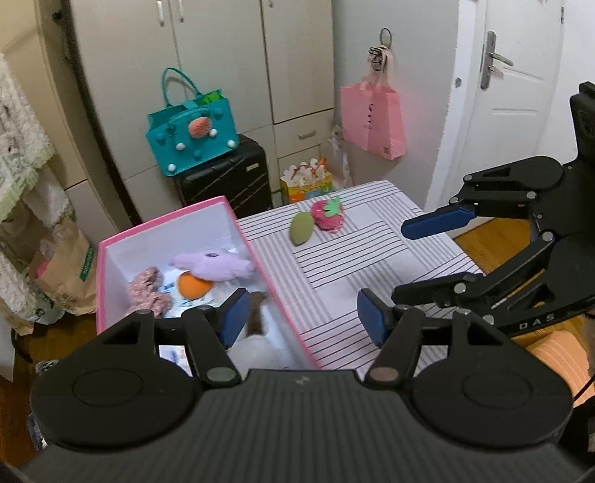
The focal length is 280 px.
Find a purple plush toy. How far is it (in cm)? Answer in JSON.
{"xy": [218, 265], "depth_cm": 32.5}
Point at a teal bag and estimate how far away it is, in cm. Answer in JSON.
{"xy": [190, 133], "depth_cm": 77.9}
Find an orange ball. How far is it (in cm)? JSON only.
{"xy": [190, 287], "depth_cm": 33.8}
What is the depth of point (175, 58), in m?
0.765
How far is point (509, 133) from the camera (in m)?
0.918
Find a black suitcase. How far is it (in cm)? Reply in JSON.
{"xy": [238, 175], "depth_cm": 96.5}
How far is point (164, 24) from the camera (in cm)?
66.1
